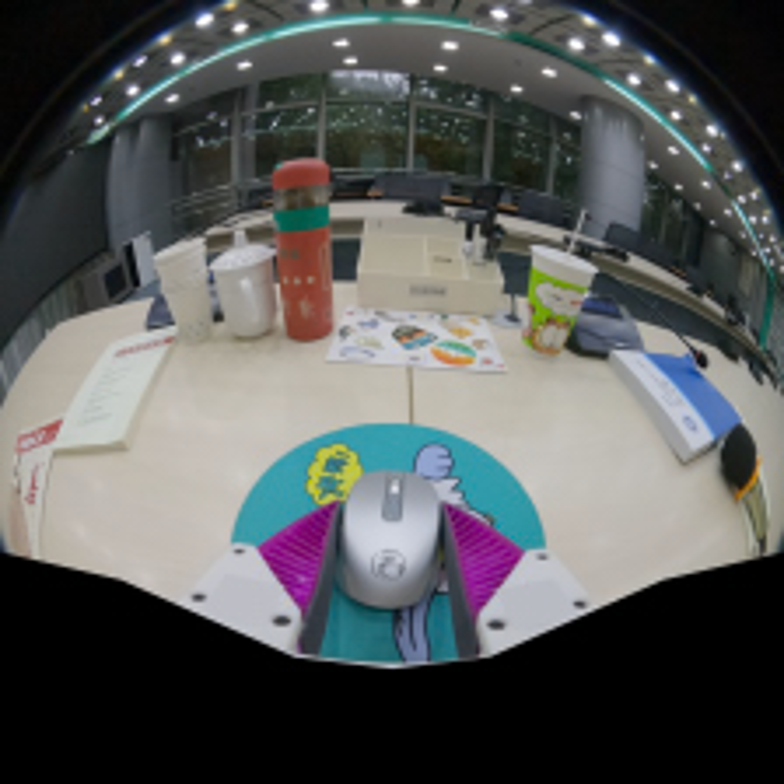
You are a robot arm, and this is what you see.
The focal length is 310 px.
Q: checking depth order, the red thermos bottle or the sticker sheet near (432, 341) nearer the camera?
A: The red thermos bottle
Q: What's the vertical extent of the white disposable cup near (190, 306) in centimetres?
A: 8.6 cm
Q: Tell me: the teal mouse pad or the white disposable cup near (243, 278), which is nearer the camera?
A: The teal mouse pad
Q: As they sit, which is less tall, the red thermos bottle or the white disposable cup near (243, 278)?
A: The white disposable cup
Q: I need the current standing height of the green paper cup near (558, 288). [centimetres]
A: 13.5 cm
